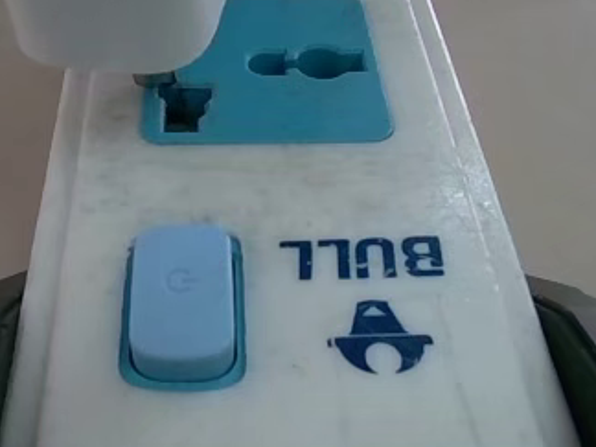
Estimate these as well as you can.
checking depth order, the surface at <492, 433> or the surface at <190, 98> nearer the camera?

The surface at <492, 433>

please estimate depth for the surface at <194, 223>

82 mm

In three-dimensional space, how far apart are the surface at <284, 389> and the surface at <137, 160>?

34 mm

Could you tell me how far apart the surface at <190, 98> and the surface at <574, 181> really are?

76 mm

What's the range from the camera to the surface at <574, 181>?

138 mm

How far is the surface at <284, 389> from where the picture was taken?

71 mm

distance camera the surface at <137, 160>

88 mm

